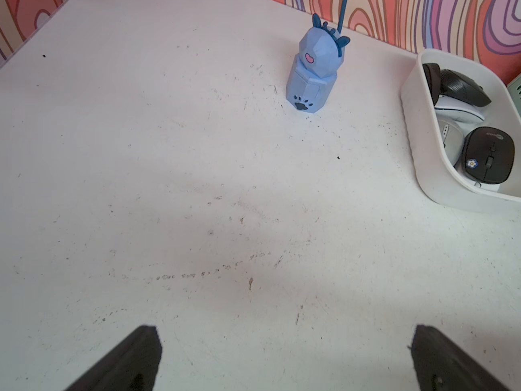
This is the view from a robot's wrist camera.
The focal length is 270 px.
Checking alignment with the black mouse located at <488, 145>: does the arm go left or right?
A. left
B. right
B.
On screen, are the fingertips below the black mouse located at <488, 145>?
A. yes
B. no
A.
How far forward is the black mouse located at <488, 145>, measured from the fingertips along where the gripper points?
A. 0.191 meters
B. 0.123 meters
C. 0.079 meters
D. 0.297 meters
D.
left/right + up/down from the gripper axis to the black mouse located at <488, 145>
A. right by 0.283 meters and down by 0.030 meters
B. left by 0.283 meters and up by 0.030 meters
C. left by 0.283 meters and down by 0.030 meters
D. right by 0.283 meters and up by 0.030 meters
A.
